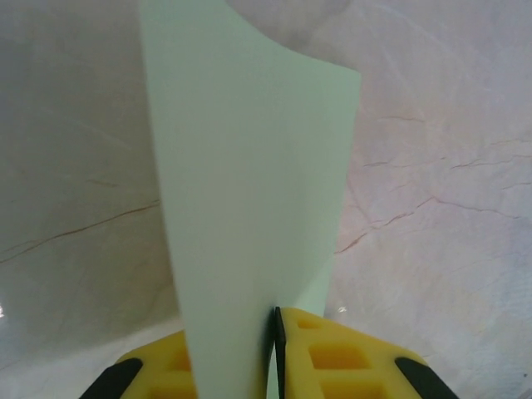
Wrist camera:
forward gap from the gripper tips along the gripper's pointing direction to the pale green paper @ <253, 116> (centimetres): 2.3
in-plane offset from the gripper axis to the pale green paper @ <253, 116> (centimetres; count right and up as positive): -0.4, 5.4
